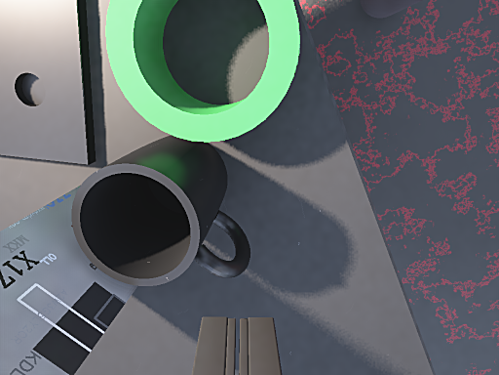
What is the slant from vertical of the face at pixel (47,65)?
90 deg
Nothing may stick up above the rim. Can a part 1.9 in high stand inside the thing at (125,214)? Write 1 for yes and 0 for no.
1
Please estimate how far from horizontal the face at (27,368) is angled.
90 deg
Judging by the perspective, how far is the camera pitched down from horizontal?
70 deg
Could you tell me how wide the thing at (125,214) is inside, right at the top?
2.4 in
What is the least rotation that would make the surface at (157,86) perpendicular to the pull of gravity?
90 deg
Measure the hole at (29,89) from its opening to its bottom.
0.3 in
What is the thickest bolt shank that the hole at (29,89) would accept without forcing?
0.9 in
